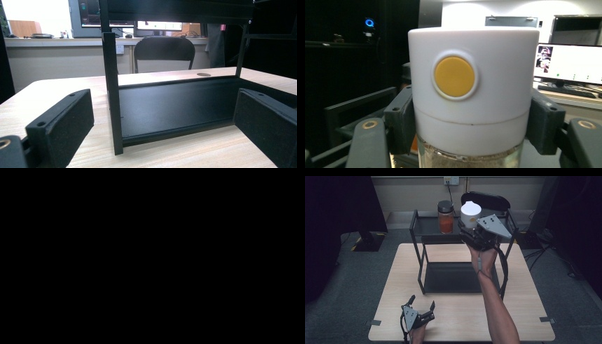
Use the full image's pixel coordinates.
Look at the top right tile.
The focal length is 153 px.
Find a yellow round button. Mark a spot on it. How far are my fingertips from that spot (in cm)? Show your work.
Where the fingertips would meet: at (465, 92), depth: about 11.2 cm
Yellow round button: at (454, 76), depth: about 5.9 cm
Ahead = object depth - fingertip depth = 5.9 - 11.2 = -5.3 cm
Right of the fingertips: about -0.8 cm
Down from the fingertips: about -0.9 cm
Total distance = sqrt(ahead^2 + right^2 + down^2) = sqrt((-5.3)^2 + (-0.8)^2 + (-0.9)^2) = 5.4 cm
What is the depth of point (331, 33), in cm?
108.1
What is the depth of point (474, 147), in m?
0.067
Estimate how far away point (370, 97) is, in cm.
30.5
